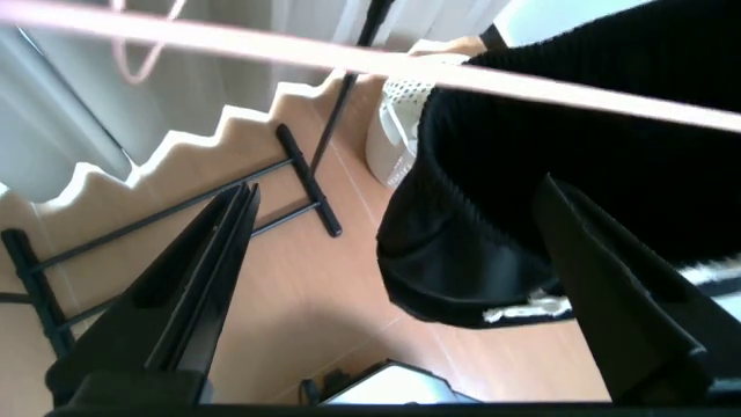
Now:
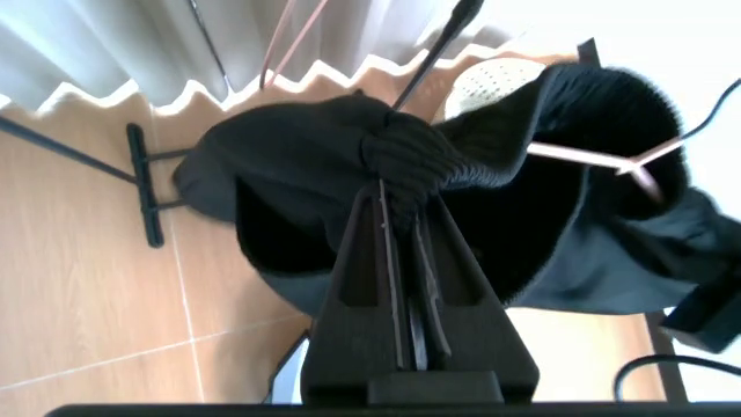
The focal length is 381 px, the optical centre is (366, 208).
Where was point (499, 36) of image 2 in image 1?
[407, 38]
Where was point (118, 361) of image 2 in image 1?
out of view
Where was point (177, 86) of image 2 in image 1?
[65, 173]
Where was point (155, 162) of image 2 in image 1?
[52, 268]
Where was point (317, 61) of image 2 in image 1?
[226, 106]
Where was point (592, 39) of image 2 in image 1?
[492, 26]
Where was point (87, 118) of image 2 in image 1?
out of view
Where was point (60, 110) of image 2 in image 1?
out of view
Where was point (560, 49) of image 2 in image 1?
[466, 41]
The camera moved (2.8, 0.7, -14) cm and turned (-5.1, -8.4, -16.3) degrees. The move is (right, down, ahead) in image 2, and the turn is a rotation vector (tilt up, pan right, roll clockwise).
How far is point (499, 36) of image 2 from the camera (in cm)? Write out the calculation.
Match in image 1: (407, 38)
Lens distortion: small
Corrected for the turn = (407, 38) rotated by (5.1, 8.4, 16.3) degrees = (523, 17)
Parallax in x = 523 - 499 = 24 px
Pixels from centre = 523 - 366 = 157 px
Depth = (focal length * move right - pixels from centre * move ahead) / parallax = (381 * 2.8 - 157 * (-14)) / 24 = (1066.8 - (-2198)) / 24 = 3264.8 / 24 = 136.0 cm
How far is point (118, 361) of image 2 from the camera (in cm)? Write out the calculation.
Match in image 1: out of view, so can't triangulate
Estimated depth ~ 111.9 cm
